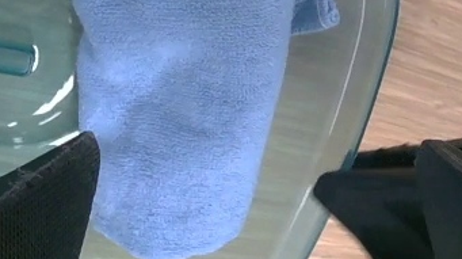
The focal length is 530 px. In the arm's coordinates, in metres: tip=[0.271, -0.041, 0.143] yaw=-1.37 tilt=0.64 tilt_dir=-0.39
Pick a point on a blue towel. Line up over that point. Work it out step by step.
Blue towel: at (190, 16)
Where the gripper would land: (194, 69)
Error right in the picture ≈ -0.001 m
Error up in the picture ≈ 0.022 m
Picture right, in the arm's axes = (cos(yaw), sin(yaw)) = (cos(-1.37), sin(-1.37)) = (0.199, -0.980)
Picture up, in the arm's axes = (-sin(yaw), cos(yaw)) = (0.980, 0.199)
Move = error right × picture right + error up × picture up = -0.001 × (0.199, -0.980) + 0.022 × (0.980, 0.199) = (0.021, 0.005) m
Target = tip + move = (0.271, -0.041) + (0.021, 0.005) = (0.292, -0.036) m
Length of the move = √(0.021² + 0.005²) = 0.022 m
Already lined up (within 0.02 m)? 0.022 ≥ 0.02, so no
